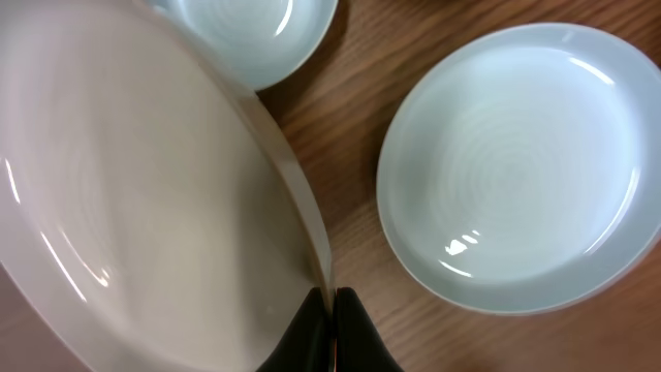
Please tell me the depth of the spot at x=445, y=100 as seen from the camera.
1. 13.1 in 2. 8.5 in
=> 2
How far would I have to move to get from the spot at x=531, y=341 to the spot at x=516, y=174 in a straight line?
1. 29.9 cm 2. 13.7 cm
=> 2
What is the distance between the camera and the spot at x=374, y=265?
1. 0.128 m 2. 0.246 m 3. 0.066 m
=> 2
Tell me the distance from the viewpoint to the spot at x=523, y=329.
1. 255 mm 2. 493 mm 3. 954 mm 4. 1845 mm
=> 1
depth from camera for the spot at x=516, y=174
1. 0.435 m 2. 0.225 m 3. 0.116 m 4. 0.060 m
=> 2
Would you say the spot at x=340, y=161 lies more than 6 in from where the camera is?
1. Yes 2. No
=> 1
